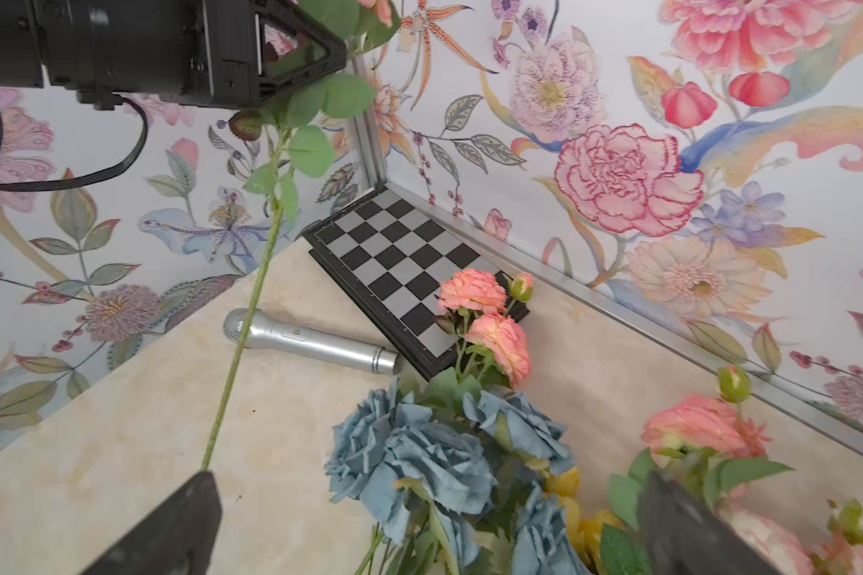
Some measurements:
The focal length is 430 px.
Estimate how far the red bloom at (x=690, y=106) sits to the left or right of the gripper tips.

234 mm right

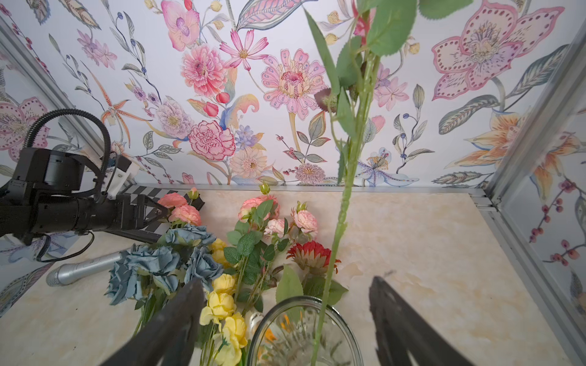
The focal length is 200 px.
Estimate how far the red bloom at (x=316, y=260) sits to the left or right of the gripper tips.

56 mm right

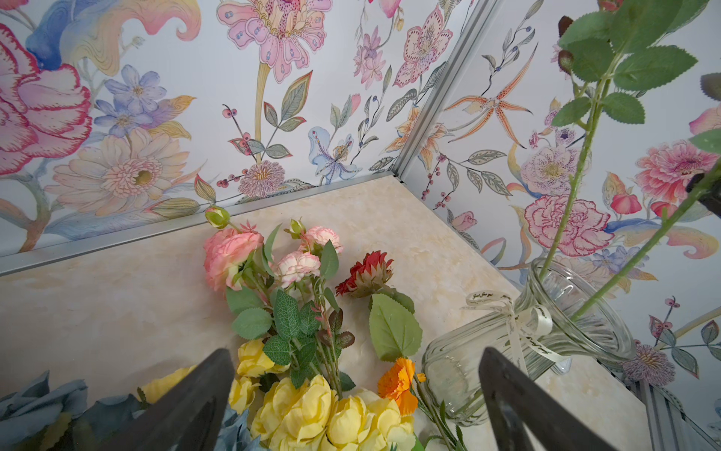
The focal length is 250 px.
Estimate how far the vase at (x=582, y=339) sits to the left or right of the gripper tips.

180 mm right

